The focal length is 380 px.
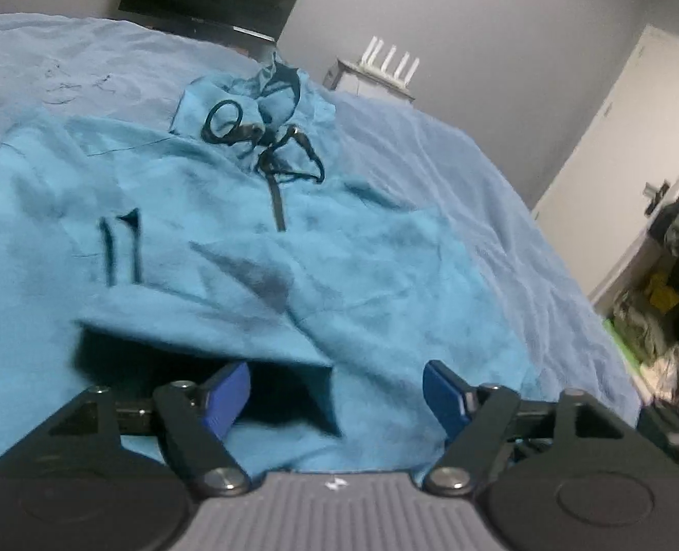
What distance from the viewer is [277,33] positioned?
1.42 meters

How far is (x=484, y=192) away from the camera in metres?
0.77

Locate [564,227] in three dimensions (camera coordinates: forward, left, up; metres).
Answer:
(2.250, -1.505, 0.319)

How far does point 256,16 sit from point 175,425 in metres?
1.73

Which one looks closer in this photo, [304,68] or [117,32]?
[117,32]

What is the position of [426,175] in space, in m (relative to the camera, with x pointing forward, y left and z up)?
(0.746, -0.177, 0.202)

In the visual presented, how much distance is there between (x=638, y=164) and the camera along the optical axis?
69.78 inches

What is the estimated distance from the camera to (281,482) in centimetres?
6.0

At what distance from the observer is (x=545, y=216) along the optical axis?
240.6 cm

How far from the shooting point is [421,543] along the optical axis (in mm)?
45

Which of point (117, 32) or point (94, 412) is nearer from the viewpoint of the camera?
point (94, 412)

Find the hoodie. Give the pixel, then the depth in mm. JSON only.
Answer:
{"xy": [352, 282], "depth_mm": 407}

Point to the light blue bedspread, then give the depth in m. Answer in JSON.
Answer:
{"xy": [455, 164], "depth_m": 0.803}

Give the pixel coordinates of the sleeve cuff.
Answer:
[203,338]

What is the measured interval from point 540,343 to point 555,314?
11.7 centimetres

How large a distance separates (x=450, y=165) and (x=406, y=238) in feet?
1.35

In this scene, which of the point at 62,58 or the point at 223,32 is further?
the point at 223,32

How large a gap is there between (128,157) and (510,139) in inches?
90.06

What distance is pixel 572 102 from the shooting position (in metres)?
2.00

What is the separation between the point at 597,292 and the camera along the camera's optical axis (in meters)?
1.42
